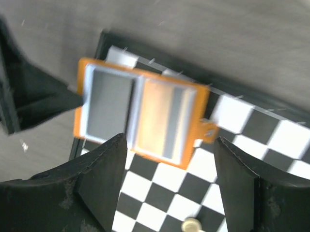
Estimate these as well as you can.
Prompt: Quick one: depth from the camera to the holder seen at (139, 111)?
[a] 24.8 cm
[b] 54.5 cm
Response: a

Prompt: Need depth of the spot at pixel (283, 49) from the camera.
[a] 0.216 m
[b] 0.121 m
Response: a

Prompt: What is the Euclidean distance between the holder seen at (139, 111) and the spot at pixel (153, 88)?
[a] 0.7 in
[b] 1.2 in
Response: b

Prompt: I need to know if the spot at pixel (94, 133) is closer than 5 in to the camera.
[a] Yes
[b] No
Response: b

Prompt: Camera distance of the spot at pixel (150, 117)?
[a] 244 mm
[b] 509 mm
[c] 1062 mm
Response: a

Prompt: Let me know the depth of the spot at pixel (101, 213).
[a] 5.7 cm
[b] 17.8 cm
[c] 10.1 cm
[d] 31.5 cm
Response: c

